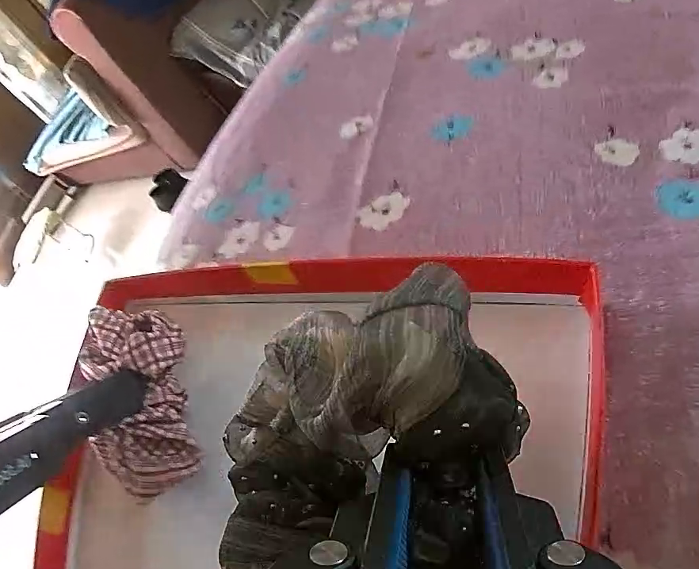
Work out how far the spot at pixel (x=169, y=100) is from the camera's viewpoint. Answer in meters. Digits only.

1.582

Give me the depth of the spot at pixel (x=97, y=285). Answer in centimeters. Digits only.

198.5

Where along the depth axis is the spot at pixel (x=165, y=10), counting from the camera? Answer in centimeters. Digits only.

140.3

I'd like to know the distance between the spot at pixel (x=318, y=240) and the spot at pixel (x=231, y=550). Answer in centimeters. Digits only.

16.7

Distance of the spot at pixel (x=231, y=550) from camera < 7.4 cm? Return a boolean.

false

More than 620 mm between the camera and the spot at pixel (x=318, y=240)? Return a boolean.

false

